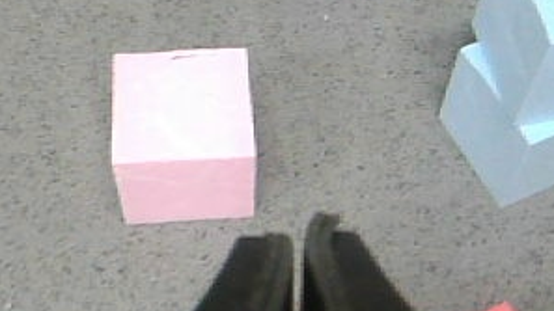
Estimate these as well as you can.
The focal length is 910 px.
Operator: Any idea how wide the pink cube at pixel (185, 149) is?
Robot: 6.1 cm.
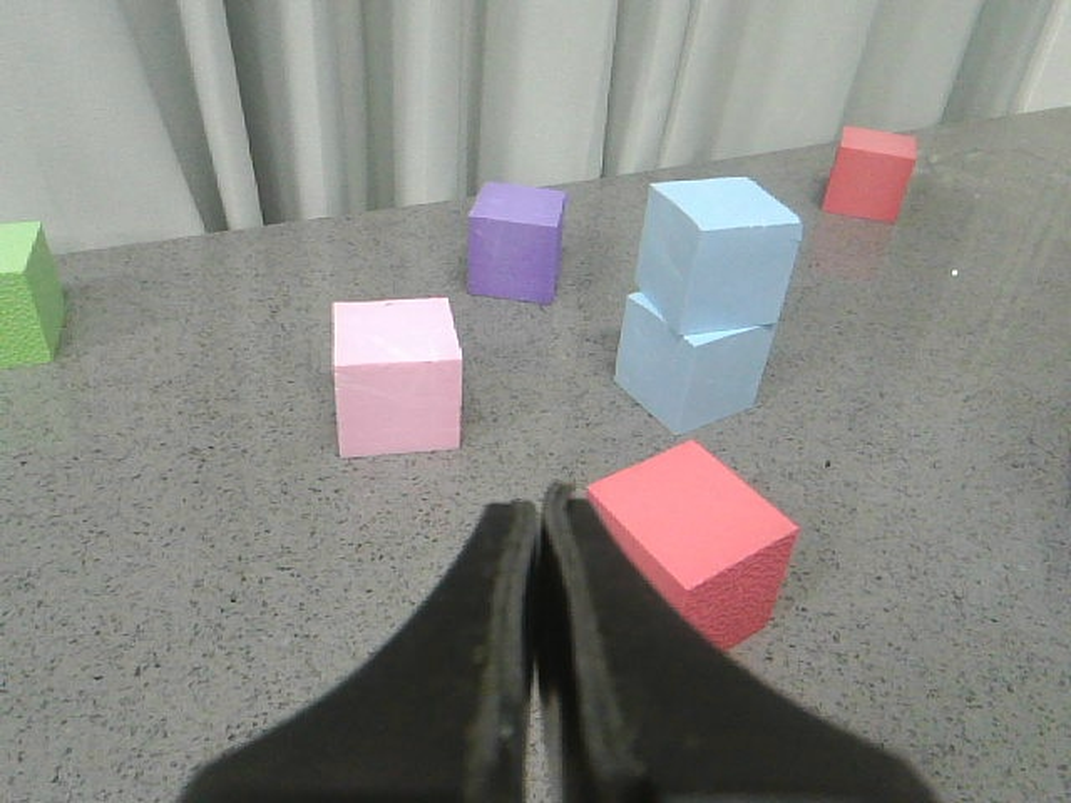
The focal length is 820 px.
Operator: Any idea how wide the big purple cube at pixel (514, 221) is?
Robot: 6.3 cm.
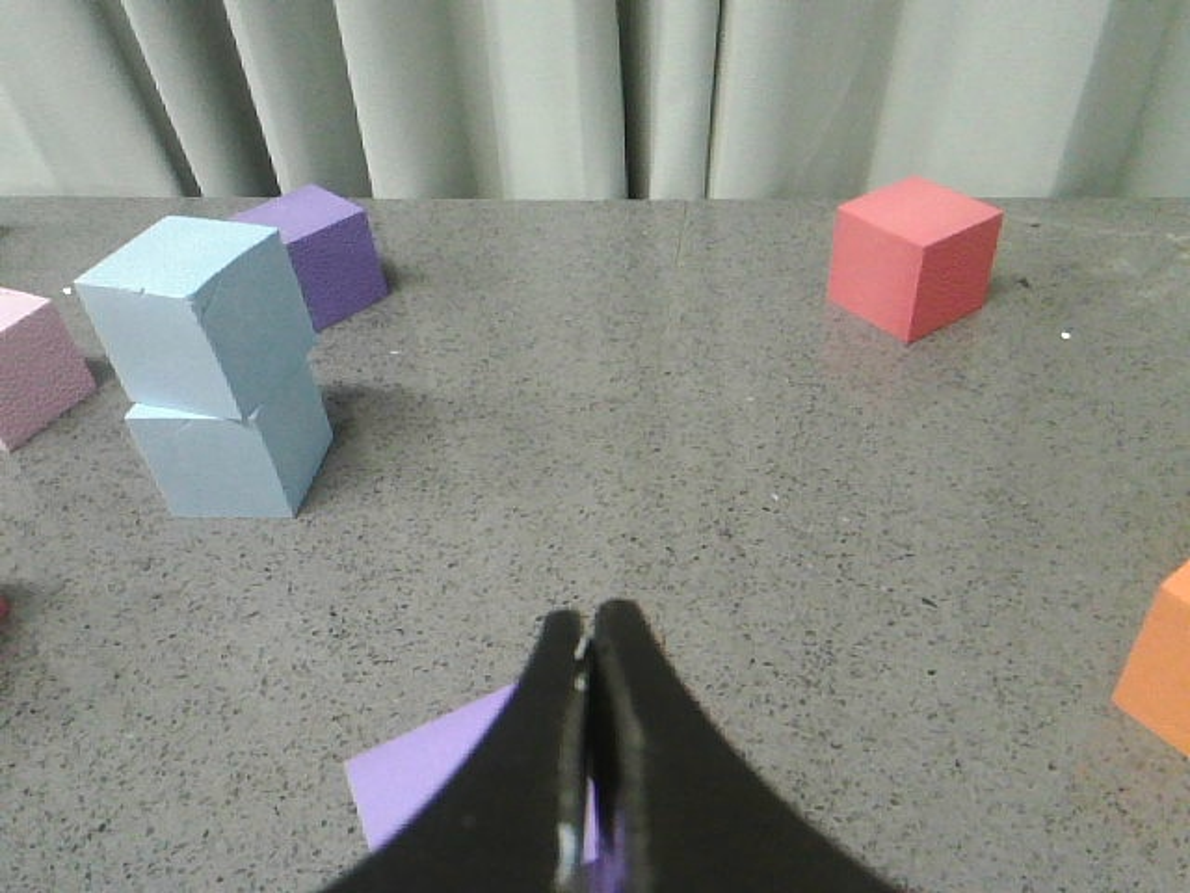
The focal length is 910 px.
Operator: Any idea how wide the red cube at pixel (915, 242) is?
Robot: 8.4 cm.
